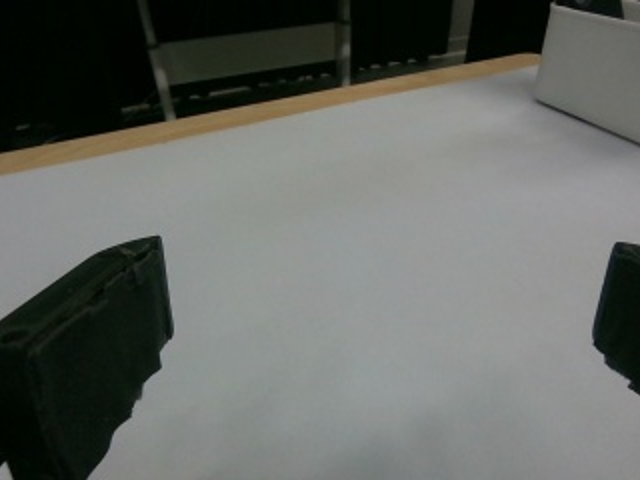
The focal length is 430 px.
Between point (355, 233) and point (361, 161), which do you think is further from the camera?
point (361, 161)

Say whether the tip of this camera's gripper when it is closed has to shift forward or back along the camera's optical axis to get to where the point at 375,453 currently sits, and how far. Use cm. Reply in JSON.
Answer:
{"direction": "forward", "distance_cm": 6.0}

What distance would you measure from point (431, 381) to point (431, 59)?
2.71m

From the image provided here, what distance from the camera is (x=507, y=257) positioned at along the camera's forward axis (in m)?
0.26

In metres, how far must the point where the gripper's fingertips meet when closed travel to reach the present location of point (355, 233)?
0.17

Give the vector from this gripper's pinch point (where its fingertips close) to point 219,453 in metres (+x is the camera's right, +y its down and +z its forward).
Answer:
(-0.056, 0.078, 0.062)

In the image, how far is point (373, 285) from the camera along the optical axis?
0.25m

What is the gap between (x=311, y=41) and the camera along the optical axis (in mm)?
1755

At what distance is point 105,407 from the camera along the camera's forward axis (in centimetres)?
6.8

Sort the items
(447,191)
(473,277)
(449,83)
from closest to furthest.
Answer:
1. (473,277)
2. (447,191)
3. (449,83)

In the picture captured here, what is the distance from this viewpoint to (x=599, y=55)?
37.8cm

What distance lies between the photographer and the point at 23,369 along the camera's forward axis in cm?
5.4

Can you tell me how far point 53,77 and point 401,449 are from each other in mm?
1833

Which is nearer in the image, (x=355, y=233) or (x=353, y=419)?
(x=353, y=419)

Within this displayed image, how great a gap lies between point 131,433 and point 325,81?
2243mm

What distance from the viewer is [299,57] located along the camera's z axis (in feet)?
5.85

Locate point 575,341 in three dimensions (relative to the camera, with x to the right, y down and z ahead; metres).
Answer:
(0.129, 0.051, 0.212)

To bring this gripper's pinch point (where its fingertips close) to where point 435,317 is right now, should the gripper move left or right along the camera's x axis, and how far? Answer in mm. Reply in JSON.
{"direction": "right", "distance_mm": 45}

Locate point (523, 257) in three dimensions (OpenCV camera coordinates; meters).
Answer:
(0.126, 0.011, 0.262)

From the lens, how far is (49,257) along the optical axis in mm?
271

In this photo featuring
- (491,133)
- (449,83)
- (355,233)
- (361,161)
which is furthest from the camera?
(449,83)

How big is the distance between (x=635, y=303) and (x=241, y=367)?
6.58 inches

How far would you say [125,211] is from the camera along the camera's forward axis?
0.31 meters

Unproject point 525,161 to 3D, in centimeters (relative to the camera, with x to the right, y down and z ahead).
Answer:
(17.4, -6.7, 35.7)

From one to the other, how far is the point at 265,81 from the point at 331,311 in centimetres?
212.4

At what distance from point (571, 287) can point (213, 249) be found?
0.703ft

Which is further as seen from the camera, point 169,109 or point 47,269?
point 169,109
